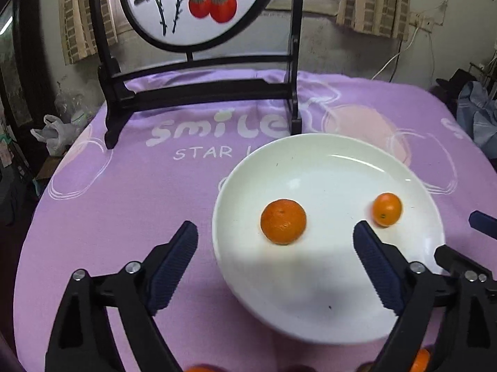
To grasp the orange fruit at pixel 282,218, the gripper must open about 4.4 cm.
Measured point to point, the white plate at pixel 309,288 and the orange fruit at pixel 282,218 are 7.4 cm apart.
